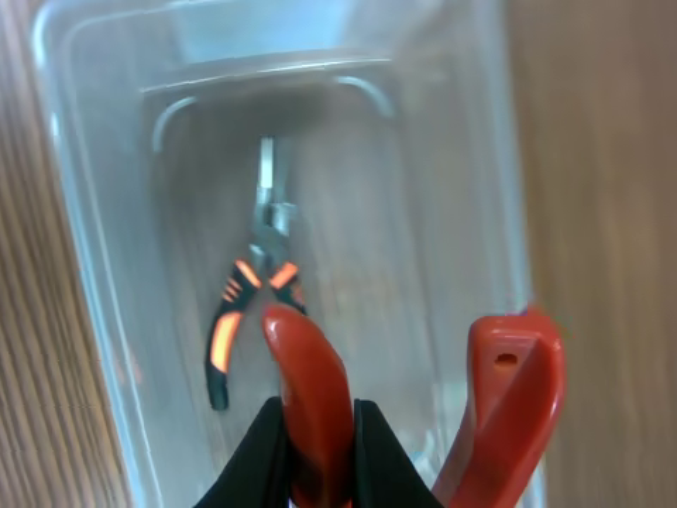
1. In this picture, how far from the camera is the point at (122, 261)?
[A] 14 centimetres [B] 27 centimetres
[B] 27 centimetres
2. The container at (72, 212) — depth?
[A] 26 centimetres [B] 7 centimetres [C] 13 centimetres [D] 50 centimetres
[A] 26 centimetres
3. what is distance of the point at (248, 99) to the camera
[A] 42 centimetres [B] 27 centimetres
[B] 27 centimetres
